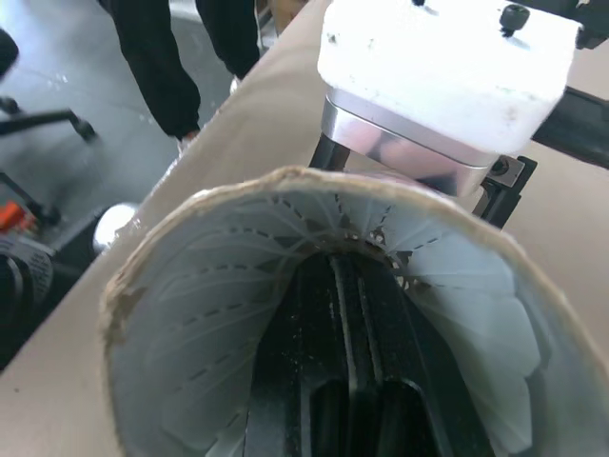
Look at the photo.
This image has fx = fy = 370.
Less than 4 cm between the lens and the white shuttlecock at (205, 315)? Yes or no? no
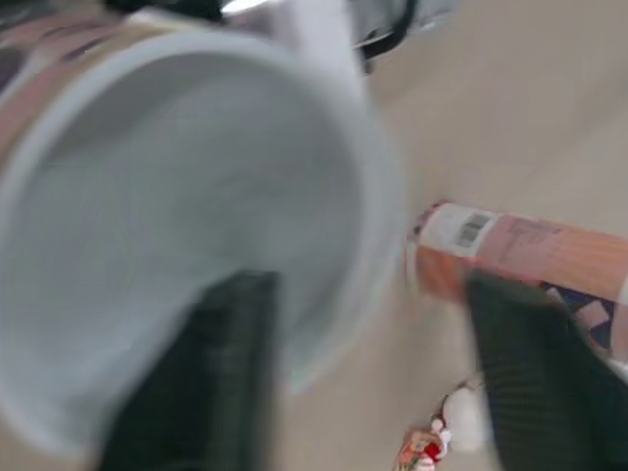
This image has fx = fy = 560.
Less than 2 cm between the lens and the point at (119, 434)? Yes or no? no
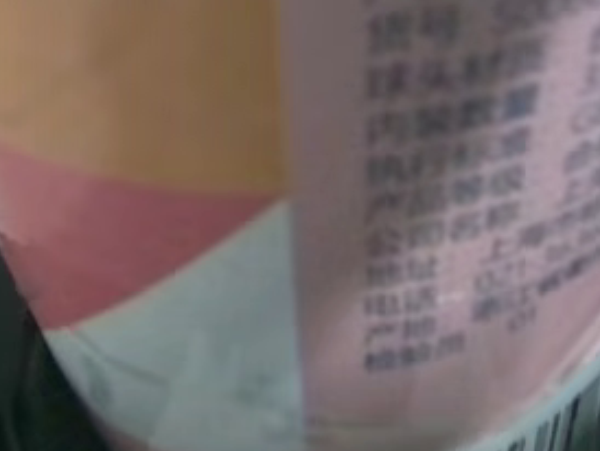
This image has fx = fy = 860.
Less than 8 cm between the lens and the tube at (290, 31)? Yes or no? yes
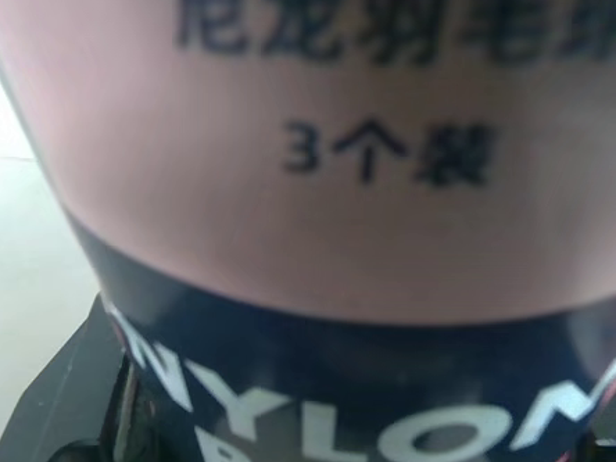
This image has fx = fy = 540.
Less than 5.9 cm between the lens and the point at (563, 29)? Yes or no? yes
